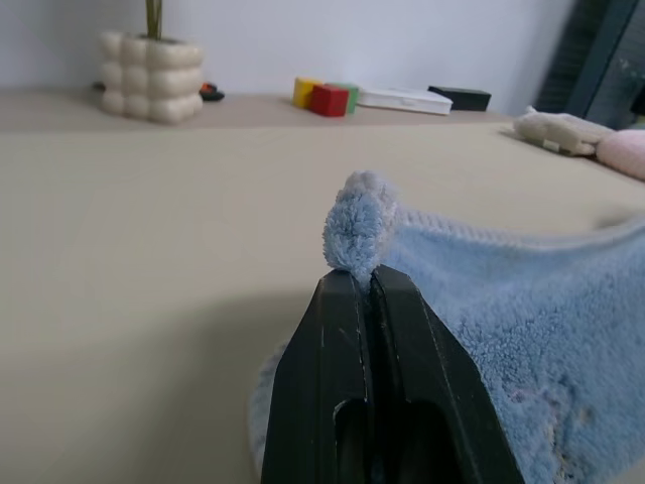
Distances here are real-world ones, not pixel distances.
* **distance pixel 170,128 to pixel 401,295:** 39.0 cm
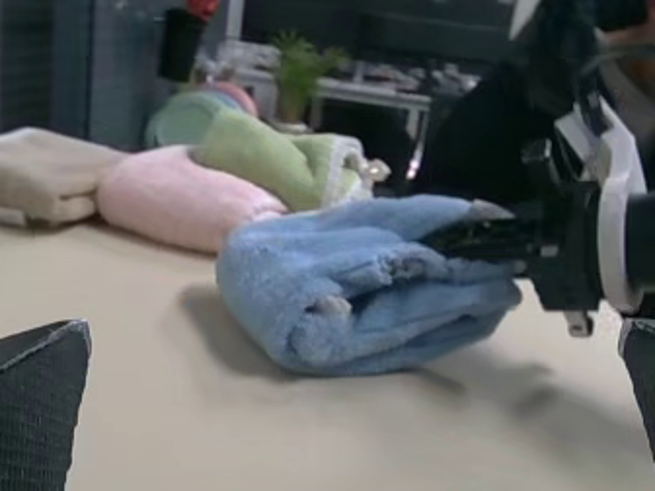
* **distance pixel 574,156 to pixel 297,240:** 14.8 cm
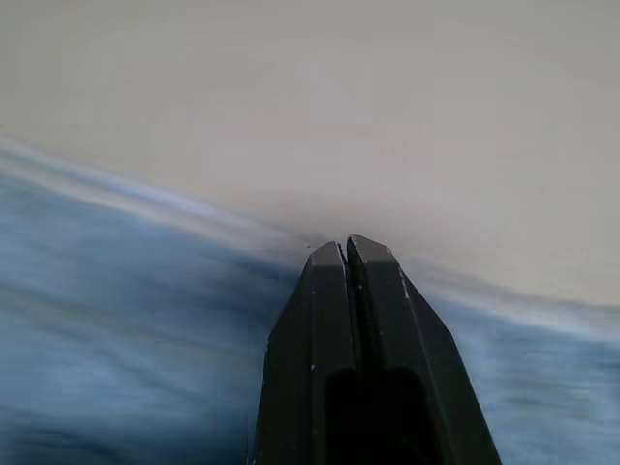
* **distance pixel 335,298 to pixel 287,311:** 0.9 cm
